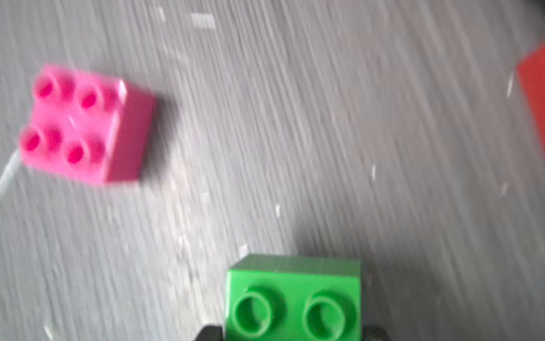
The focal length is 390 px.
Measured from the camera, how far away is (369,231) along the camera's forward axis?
0.125 m

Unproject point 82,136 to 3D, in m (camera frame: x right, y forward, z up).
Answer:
(-0.059, 0.129, 0.011)

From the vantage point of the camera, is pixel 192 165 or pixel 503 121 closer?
pixel 503 121

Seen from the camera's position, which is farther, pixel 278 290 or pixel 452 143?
pixel 452 143

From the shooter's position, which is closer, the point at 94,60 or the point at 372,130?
the point at 372,130

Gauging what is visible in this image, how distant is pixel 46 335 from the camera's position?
0.155 metres

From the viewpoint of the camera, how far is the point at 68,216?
153mm

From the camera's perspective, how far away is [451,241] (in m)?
0.118

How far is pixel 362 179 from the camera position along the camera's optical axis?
12.5cm

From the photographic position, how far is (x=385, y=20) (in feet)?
0.402

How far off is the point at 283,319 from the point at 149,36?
0.105 meters

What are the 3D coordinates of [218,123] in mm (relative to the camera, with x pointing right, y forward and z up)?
(-18, 138, 16)

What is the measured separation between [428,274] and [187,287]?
79 mm

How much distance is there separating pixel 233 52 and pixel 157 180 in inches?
1.97

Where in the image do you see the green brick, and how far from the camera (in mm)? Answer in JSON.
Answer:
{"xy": [293, 308], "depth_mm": 92}

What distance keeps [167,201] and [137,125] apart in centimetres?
2.7

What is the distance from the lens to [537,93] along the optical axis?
0.345 feet

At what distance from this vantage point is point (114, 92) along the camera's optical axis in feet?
0.421
